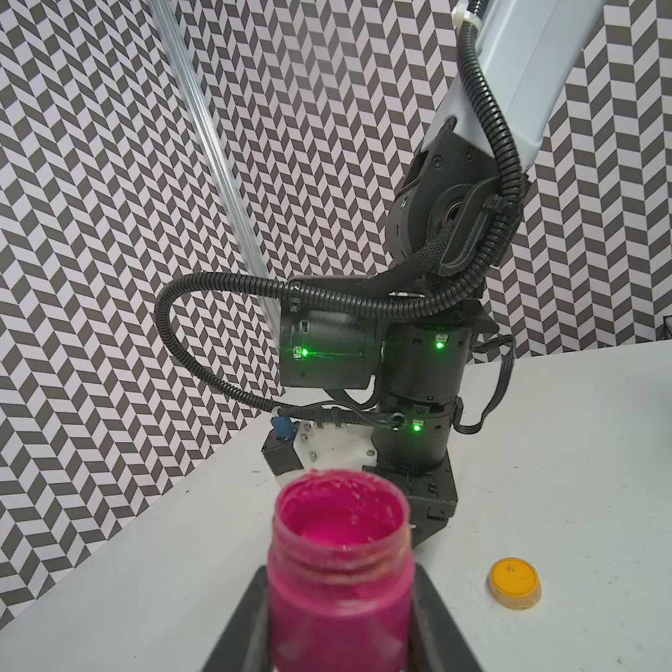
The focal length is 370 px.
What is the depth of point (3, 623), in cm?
45.3
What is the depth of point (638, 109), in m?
0.49
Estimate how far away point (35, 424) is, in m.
0.50
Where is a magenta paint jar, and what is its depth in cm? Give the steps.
Pixel: (342, 563)
Opposite edges: (267, 570), (414, 570)
Size in the image = 414 − 267 = 147 px
Real size ≈ 2.8 cm
Distance = focal length × real size / size in the image = 370 × 2.8 / 147 = 7.0 cm
